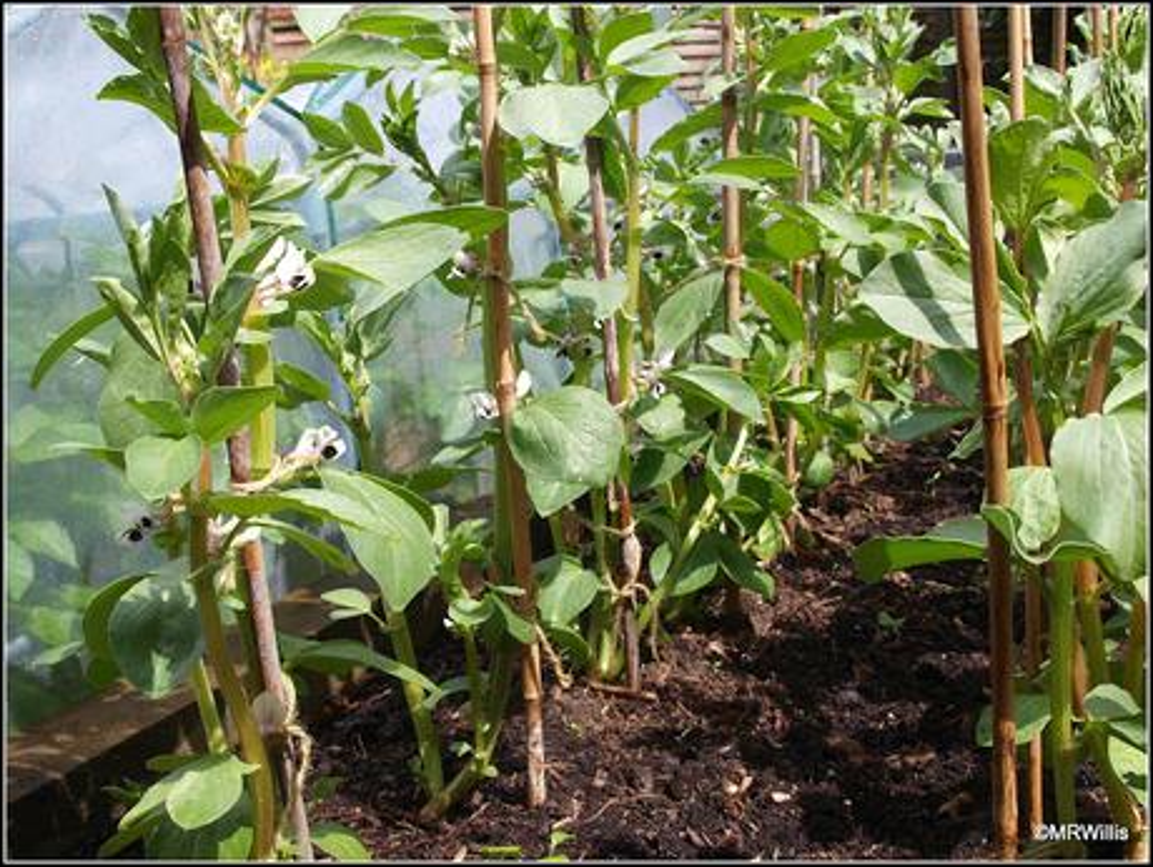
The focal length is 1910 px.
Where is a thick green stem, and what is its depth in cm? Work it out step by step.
Location: (1061, 692)
Endpoints: (1059, 565), (1064, 823)
Span in pixels = sqrt((1064 - 1059)**2 + (823 - 565)**2) = 258 px
Physical span ~ 21.6 cm
Distance from the camera = focal length * physical span / span in pixels = 1910 * 21.6 / 258 = 159.9 cm
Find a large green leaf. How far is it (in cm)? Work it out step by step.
Location: (1106, 484)
Endpoints: (1091, 417), (1126, 580)
Span in pixels = sqrt((1126 - 1091)**2 + (580 - 417)**2) = 167 px
Physical span ~ 12.4 cm
Distance from the camera = focal length * physical span / span in pixels = 1910 * 12.4 / 167 = 141.8 cm
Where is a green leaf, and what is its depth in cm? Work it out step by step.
Location: (931, 301)
Endpoints: (868, 276), (1021, 337)
Span in pixels = sqrt((1021 - 868)**2 + (337 - 276)**2) = 165 px
Physical span ~ 13.5 cm
Distance from the camera = focal length * physical span / span in pixels = 1910 * 13.5 / 165 = 156.3 cm
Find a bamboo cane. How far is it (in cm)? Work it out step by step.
Location: (1031, 427)
Endpoints: (1016, 6), (1038, 833)
Span in pixels = sqrt((1038 - 1016)**2 + (833 - 6)**2) = 827 px
Physical span ~ 68.5 cm
Distance from the camera = focal length * physical span / span in pixels = 1910 * 68.5 / 827 = 158.2 cm
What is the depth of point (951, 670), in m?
2.122
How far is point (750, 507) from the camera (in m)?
2.153
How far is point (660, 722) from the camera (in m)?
2.047
